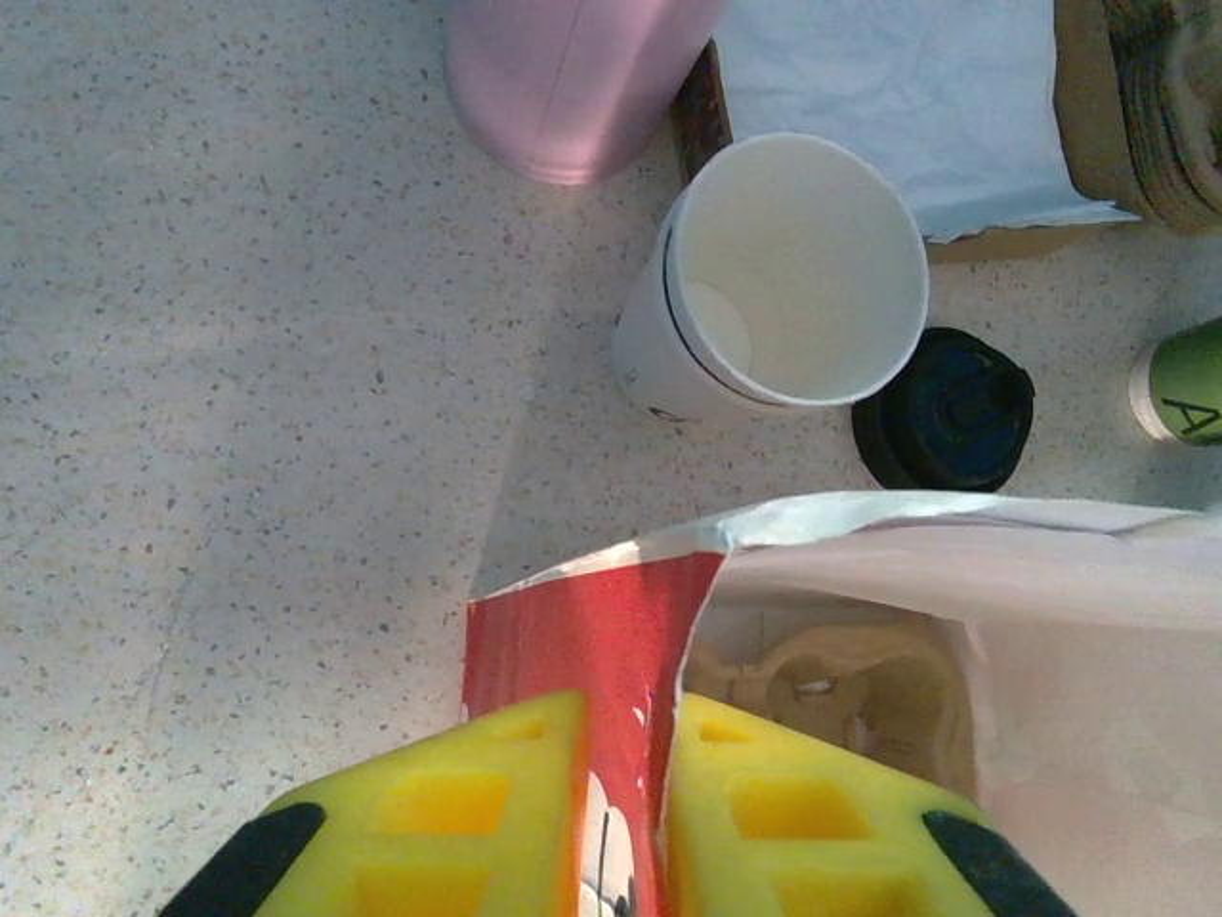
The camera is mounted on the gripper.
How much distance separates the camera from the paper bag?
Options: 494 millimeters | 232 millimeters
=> 232 millimeters
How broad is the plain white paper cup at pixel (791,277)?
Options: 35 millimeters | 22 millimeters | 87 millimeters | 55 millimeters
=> 87 millimeters
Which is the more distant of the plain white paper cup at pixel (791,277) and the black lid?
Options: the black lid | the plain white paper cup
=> the black lid
